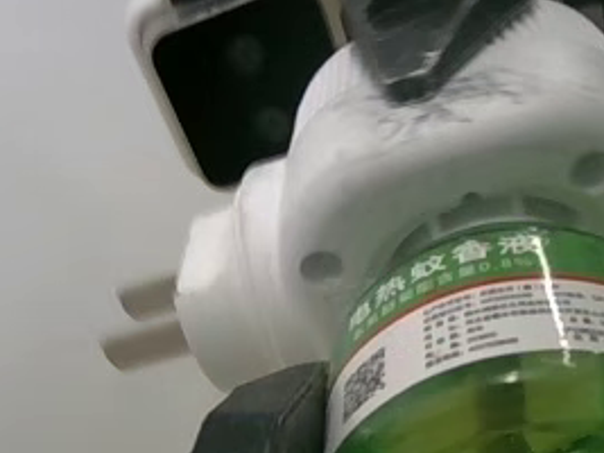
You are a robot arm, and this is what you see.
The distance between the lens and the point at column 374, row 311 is 0.091 meters.
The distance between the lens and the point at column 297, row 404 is 0.081 meters.
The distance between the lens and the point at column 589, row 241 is 0.088 meters.
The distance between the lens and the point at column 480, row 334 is 0.080 meters.
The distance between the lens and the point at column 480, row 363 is 0.078 meters.
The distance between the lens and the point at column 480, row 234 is 0.093 meters.
